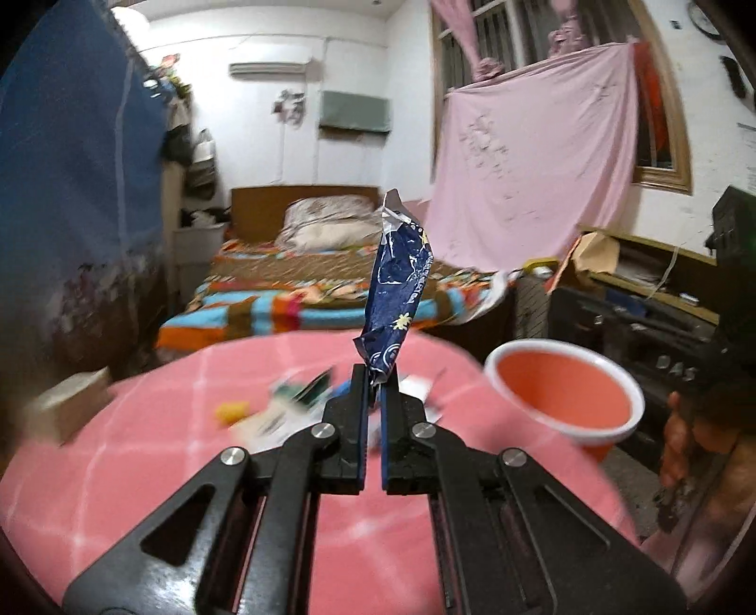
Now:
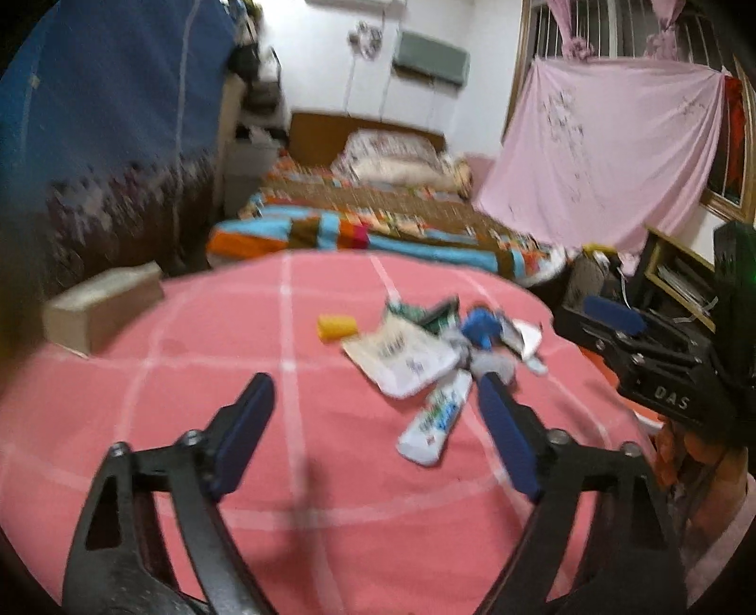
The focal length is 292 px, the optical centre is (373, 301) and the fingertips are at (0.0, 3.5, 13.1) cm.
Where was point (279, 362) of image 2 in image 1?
[188, 444]
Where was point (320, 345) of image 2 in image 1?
[219, 428]
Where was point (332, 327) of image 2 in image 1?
[225, 414]
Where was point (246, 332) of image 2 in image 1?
[167, 423]
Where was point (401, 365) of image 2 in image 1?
[272, 439]
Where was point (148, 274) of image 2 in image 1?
[98, 378]
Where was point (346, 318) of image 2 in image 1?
[241, 403]
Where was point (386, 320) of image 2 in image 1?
[270, 402]
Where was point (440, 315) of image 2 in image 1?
[314, 389]
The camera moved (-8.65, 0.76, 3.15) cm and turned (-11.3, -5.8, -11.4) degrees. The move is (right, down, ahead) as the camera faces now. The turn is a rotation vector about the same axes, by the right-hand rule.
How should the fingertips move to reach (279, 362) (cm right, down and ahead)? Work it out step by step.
Match in image 1: (188, 444)
Lens distortion: too large to triangulate
Depth by eye ≈ 18.1 cm
Right of the camera ≈ -6.1 cm
Down from the camera ≈ 4.0 cm
Offset = (right, down, depth) - fingertips = (-6.1, 4.0, 18.1) - (0.0, 3.5, 13.1) = (-6.1, 0.5, 5.0) cm
Would closing now pinch that exact spot? no
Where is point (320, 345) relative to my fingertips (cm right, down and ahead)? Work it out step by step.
Match in image 1: (219, 428)
Lens distortion: too large to triangulate
Depth by eye ≈ 20.4 cm
Right of the camera = (x - centre x) · depth / focal length = (320 - 373) · 20.4 / 292 = -3.7 cm
Down from the camera = (y - centre y) · depth / focal length = (345 - 301) · 20.4 / 292 = 3.1 cm
Offset = (right, down, depth) - fingertips = (-3.7, 3.1, 20.4) - (0.0, 3.5, 13.1) = (-3.7, -0.4, 7.3) cm
Would closing now pinch that exact spot? no
